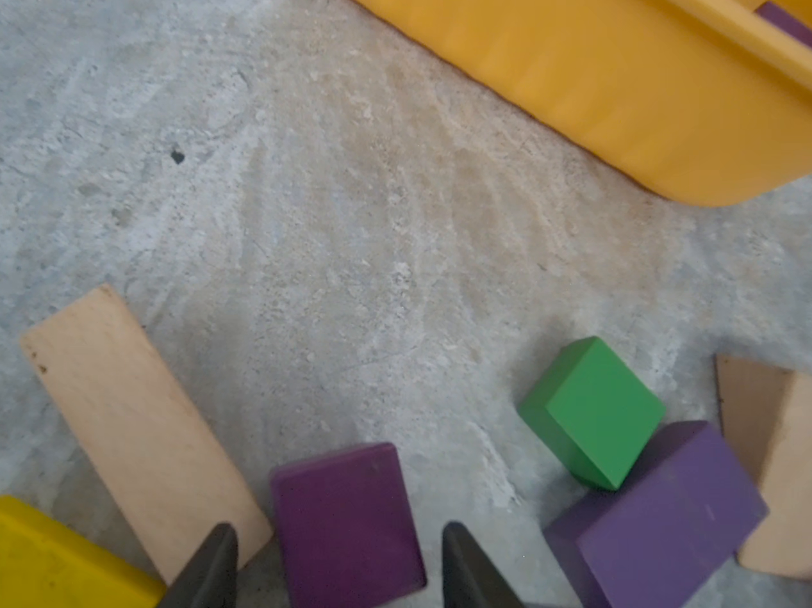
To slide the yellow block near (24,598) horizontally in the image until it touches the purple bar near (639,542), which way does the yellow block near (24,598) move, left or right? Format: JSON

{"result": "right"}

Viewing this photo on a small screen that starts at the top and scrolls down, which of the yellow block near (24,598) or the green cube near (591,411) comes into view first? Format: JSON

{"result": "the green cube"}

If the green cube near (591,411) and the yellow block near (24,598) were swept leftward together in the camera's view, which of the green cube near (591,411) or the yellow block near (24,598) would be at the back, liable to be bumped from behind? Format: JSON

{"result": "the green cube"}

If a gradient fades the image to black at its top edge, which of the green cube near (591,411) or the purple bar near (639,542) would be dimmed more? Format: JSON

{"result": "the green cube"}

